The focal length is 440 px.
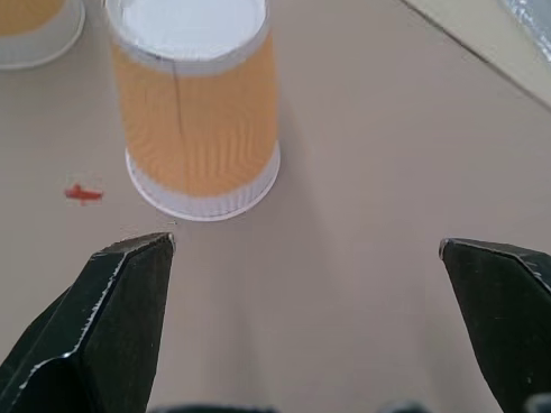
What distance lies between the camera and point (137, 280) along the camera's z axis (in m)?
0.076

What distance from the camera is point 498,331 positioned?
8.0cm

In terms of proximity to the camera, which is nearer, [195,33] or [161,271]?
[161,271]

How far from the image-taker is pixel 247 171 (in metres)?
0.195

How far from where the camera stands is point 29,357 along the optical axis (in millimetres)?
56

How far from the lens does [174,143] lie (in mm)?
167

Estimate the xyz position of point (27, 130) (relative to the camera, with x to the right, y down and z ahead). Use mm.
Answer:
(-123, -38, 220)

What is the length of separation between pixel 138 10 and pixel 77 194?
0.093m

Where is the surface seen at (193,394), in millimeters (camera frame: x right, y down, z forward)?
(-32, 73, 169)

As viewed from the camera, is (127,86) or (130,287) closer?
(130,287)

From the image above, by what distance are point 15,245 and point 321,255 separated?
5.33 inches

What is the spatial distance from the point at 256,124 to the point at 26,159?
117 millimetres

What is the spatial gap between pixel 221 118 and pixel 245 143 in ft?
0.066

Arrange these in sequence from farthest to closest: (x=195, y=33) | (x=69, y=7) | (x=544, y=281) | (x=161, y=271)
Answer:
(x=69, y=7) > (x=195, y=33) > (x=161, y=271) > (x=544, y=281)

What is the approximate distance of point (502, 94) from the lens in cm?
28.0

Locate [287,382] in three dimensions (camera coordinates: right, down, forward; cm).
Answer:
(0.5, 7.1, 17.5)

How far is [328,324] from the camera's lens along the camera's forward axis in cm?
18.9

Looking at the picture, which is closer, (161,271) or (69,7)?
(161,271)

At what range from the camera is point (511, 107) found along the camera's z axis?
275mm

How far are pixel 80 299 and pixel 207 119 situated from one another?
10.6 cm

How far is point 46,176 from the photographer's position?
8.21 inches

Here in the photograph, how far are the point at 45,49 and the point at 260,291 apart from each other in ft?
0.577

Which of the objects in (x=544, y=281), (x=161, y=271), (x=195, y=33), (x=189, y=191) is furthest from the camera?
(x=189, y=191)
